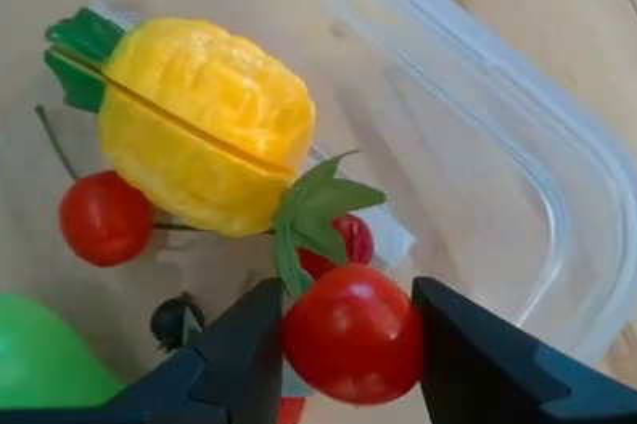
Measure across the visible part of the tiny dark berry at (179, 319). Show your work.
True span ≈ 1.5 cm
Edge pixels: (154, 335), (198, 308)
Apparent span = sqrt((198 - 154)^2 + (335 - 308)^2) = 52 px
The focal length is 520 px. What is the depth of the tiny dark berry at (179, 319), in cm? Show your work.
Depth = focal length * true span / apparent span = 520 * 1.5 / 52 = 15.0 cm
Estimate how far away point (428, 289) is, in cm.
9.8
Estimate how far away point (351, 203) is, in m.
0.13
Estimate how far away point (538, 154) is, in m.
0.17
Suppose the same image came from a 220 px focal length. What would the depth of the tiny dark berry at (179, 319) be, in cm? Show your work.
Depth = focal length * true span / apparent span = 220 * 1.5 / 52 = 6.3 cm
